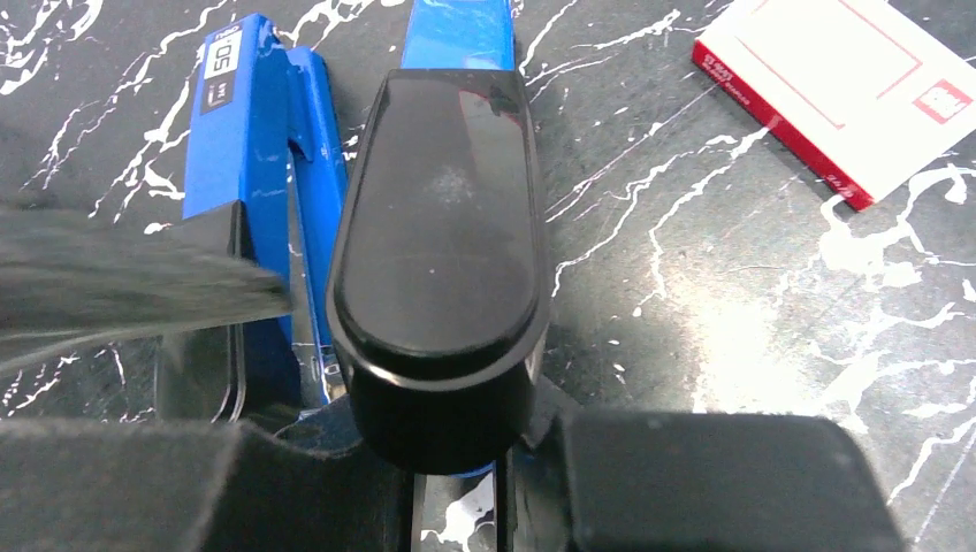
### Tell me whether the small white staple box at <855, 86> is left or right of the end effector.
Right

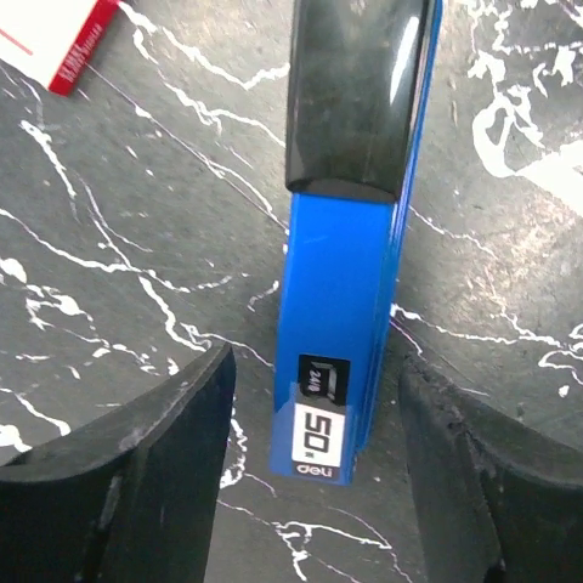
### Tell me whether the blue stapler at <363, 41> is left or right of the end effector.
Right

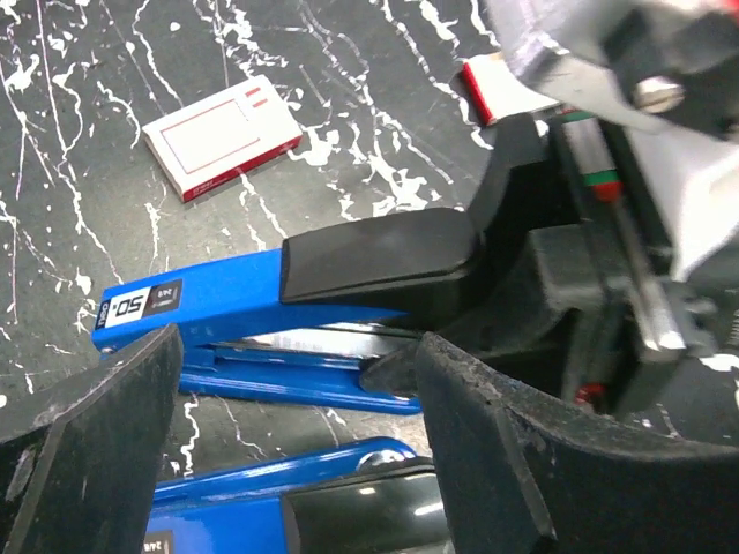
### Tell me whether the small white staple box at <215, 139> is left or right of the end effector.
Left

